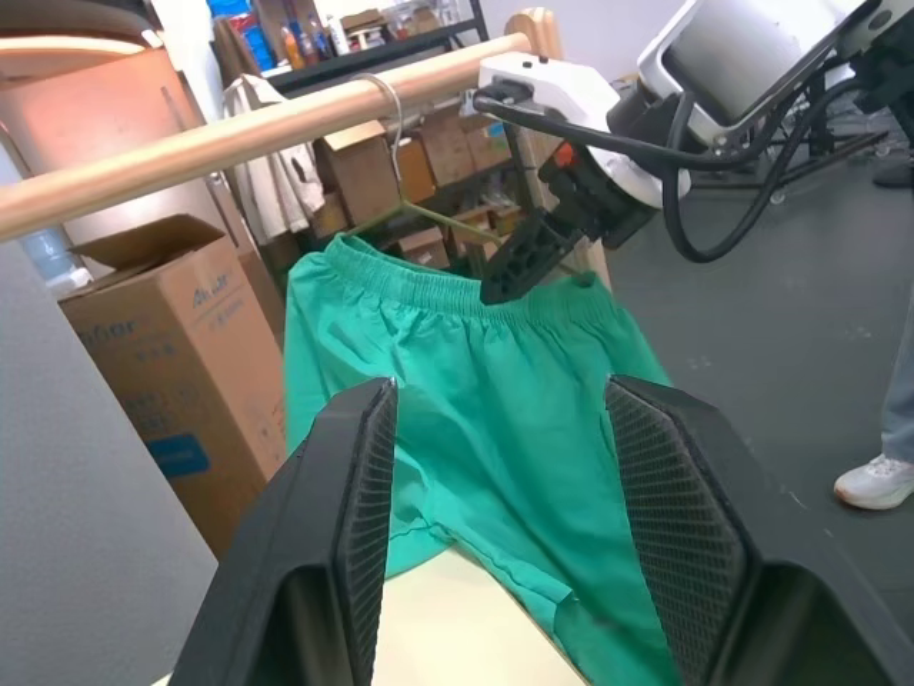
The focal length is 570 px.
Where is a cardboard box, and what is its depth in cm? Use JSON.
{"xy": [173, 327], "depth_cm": 100.4}
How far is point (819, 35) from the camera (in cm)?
22.5
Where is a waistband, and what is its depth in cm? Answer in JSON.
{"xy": [573, 299], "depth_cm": 37.5}
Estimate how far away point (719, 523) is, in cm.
6.4
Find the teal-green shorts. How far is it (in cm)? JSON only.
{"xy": [506, 472], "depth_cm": 38.8}
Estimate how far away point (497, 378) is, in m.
0.378
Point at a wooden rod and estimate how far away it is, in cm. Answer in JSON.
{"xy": [59, 196], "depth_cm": 32.0}
